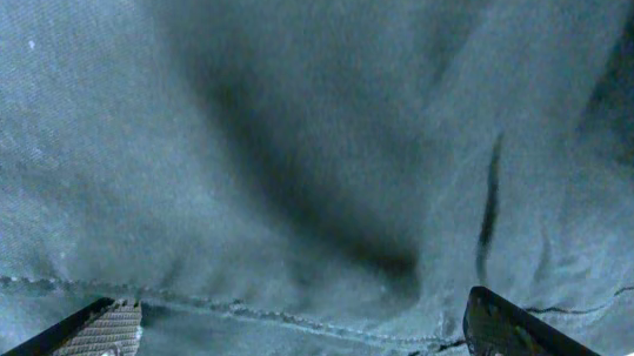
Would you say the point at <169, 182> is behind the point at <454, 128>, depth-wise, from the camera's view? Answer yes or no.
No
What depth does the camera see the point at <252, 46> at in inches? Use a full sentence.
The range from the camera to the point at <252, 46> is 3.0 inches.
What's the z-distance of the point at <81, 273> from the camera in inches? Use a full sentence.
The estimated depth of the point at <81, 273> from the camera is 3.4 inches.
